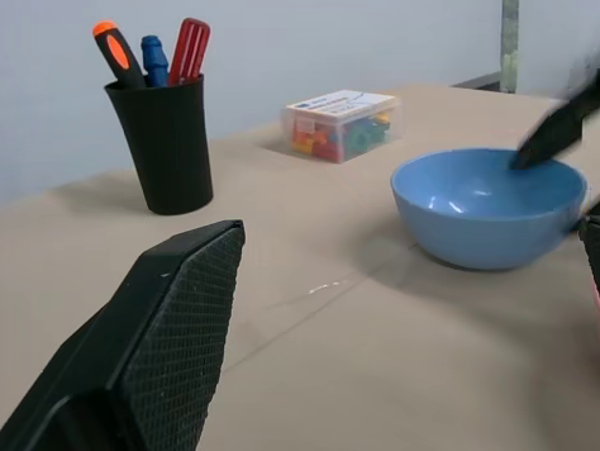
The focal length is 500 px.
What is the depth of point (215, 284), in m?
0.085
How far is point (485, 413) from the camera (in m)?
0.230
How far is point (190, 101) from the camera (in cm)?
46.5
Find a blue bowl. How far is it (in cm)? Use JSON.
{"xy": [487, 203], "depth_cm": 40.7}
